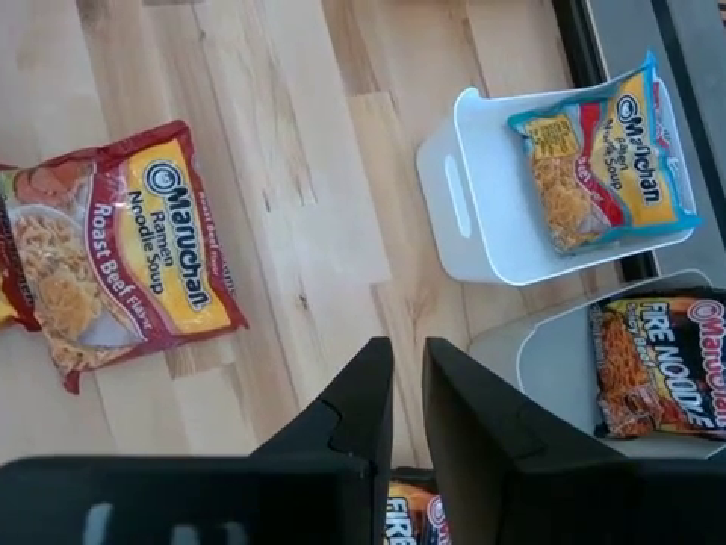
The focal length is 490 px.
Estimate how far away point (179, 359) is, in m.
0.332
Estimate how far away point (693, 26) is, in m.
1.726
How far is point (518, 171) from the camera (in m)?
0.429
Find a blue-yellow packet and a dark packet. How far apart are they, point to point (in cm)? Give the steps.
Blue-yellow packet: pixel (607, 150), depth ~ 38.1 cm
Dark packet: pixel (675, 362), depth ~ 37.2 cm
Gap across the image ~ 17.2 cm
Depth gap = 38.1 - 37.2 = 0.9 cm
Distance = sqrt(gap across the image**2 + depth gap**2) = sqrt(17.2**2 + 0.9**2) = 17.2 cm
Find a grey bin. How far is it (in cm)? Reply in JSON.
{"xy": [552, 356], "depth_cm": 42.2}
